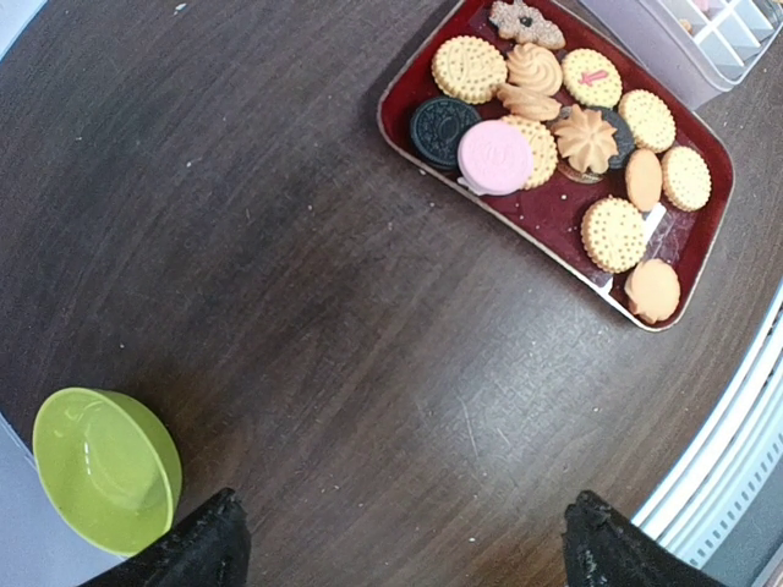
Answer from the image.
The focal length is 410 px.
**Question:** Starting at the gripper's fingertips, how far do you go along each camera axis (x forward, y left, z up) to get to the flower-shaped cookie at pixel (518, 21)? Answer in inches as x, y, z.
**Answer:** (5.3, -3.1, 9.8)

